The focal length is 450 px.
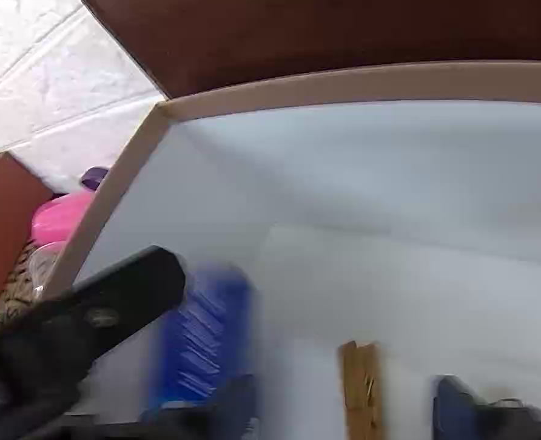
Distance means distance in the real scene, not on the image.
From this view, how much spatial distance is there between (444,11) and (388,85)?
37 mm

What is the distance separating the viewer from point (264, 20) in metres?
0.174

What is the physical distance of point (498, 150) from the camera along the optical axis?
153 mm

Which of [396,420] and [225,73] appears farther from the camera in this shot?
[225,73]

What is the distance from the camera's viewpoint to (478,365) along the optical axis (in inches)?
7.26

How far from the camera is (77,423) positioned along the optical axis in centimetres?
8.9

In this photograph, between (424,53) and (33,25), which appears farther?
(33,25)

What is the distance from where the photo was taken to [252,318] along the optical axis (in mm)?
280

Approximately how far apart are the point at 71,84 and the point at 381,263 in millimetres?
281

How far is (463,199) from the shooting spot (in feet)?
0.625

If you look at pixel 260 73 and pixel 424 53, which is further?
pixel 260 73

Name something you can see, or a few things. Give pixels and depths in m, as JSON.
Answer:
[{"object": "wooden clothespin", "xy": [364, 399], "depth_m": 0.202}, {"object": "blue packet", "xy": [206, 332], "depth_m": 0.247}]

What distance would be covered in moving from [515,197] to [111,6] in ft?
0.712

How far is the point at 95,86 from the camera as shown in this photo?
1.062 ft

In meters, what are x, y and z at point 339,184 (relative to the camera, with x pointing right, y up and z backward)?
(0.035, 0.019, -0.233)

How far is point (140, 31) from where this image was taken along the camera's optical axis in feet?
0.718

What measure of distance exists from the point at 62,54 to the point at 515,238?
327 mm

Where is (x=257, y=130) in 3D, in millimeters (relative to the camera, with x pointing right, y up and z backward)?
(-7, 45, -227)
